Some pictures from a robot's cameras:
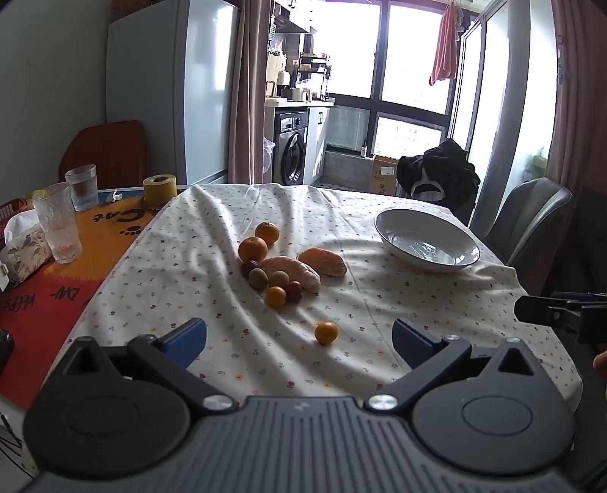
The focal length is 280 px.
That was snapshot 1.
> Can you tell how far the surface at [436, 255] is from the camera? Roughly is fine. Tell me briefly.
Looks like 48 cm.
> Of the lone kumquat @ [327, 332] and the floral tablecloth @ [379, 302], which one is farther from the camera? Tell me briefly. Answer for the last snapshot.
The floral tablecloth, it's more distant.
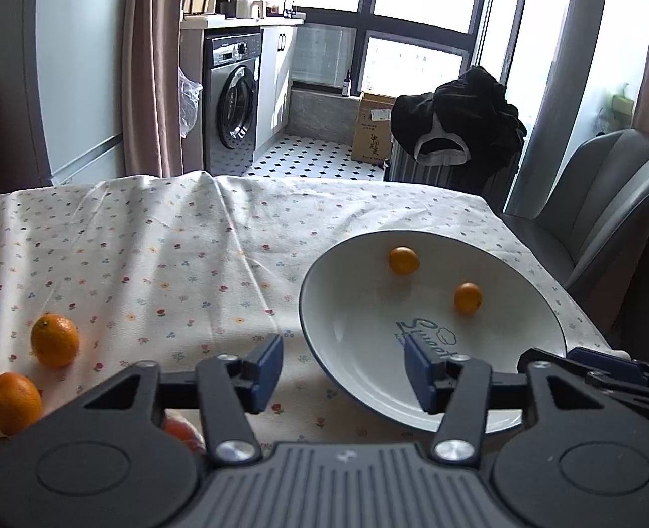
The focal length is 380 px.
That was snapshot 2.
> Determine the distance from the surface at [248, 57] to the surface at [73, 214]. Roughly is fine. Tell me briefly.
approx 165 cm
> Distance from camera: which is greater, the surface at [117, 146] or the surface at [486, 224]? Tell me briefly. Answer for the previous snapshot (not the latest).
The surface at [486, 224] is farther.
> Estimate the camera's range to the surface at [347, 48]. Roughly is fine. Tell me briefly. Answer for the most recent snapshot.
242 cm from the camera.
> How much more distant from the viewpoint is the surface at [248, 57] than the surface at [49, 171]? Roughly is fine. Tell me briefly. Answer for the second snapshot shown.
94 cm more distance.
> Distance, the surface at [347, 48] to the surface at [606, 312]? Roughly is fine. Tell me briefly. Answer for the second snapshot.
~241 cm
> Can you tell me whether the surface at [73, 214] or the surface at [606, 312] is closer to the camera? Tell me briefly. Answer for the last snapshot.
It's the surface at [73, 214].
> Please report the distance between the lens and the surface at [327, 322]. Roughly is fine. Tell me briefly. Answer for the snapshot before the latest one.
It's about 30 cm away.
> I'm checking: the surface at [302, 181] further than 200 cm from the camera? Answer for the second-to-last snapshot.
Yes.
